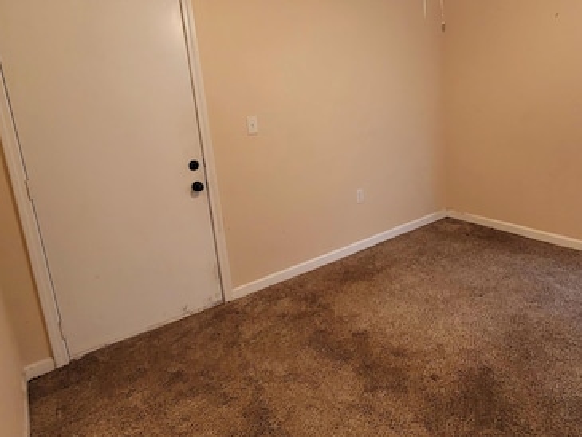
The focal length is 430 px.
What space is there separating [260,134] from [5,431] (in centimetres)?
196

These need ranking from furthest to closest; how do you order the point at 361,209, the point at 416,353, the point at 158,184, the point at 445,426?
the point at 361,209 > the point at 158,184 > the point at 416,353 > the point at 445,426

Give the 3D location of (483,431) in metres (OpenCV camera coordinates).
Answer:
(0.80, 0.87, 1.73)

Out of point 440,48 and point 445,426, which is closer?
point 445,426

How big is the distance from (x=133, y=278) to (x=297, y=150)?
135 cm

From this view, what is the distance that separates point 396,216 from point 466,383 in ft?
6.61

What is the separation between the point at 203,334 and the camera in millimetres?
2764

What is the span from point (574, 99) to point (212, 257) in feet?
9.31

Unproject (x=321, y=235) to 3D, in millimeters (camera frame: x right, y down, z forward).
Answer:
(273, 121, 3443)

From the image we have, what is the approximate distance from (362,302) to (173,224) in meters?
1.31

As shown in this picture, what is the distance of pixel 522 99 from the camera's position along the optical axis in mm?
3147

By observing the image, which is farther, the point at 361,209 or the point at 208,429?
the point at 361,209

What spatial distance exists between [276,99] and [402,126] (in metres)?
1.29

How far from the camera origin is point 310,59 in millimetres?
3033

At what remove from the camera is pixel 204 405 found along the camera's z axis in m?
2.17

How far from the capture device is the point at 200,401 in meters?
2.21

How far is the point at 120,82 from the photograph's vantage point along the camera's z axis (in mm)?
2489

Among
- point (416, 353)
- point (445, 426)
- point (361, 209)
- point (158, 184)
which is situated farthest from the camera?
point (361, 209)

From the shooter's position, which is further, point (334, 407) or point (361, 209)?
point (361, 209)

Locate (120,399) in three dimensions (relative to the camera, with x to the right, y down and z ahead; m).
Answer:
(-0.79, 0.86, 2.32)

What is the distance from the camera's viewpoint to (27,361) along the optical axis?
261cm

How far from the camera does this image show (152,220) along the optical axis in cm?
275

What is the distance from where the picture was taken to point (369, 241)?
3.70 metres
